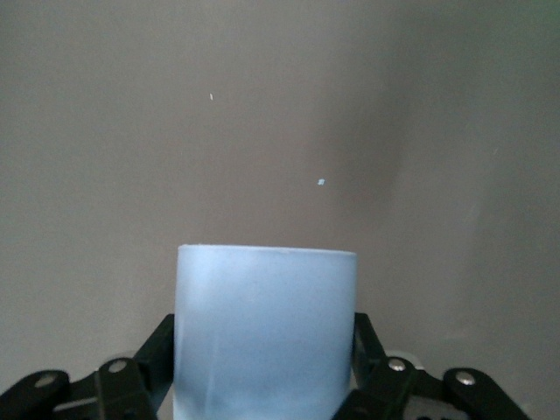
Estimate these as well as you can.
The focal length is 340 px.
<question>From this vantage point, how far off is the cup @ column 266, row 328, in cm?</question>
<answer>Roughly 11.0 centimetres</answer>
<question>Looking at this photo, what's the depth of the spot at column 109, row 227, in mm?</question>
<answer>Roughly 393 millimetres</answer>
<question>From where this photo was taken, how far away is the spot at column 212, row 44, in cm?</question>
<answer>Roughly 38.2 centimetres</answer>
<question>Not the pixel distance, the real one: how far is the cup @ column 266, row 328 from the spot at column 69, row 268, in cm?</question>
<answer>Roughly 37.5 centimetres</answer>
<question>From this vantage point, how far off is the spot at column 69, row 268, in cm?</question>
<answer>Roughly 39.3 centimetres</answer>
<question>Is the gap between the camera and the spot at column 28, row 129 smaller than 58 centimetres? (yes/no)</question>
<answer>Yes</answer>
